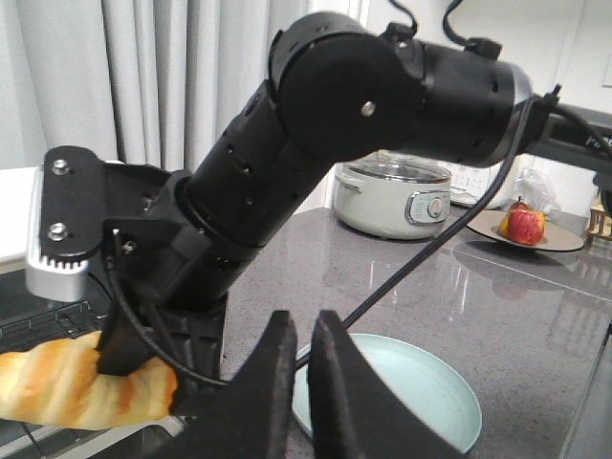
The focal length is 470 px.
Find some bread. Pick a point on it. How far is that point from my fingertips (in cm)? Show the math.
Where the fingertips would meet: at (304, 344), depth ~ 11.6 cm
Bread: at (52, 382), depth ~ 28.3 cm
Forward = object depth - fingertip depth = 28.3 - 11.6 = 16.7 cm
Right of the fingertips ~ -15.1 cm
Down from the fingertips ~ 6.9 cm
Straight-line distance = sqrt(forward**2 + right**2 + down**2) = sqrt(16.7**2 + (-15.1)**2 + 6.9**2) = 23.5 cm
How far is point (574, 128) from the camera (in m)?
0.242
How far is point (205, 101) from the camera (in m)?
0.839
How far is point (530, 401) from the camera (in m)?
0.539
